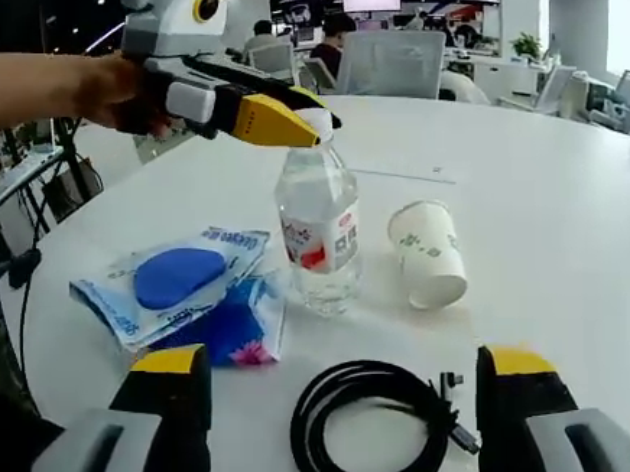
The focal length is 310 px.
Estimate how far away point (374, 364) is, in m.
0.203
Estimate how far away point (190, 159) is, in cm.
67.4
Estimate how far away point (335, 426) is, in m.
0.184
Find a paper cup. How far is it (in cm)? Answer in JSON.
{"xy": [429, 254], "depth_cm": 24.7}
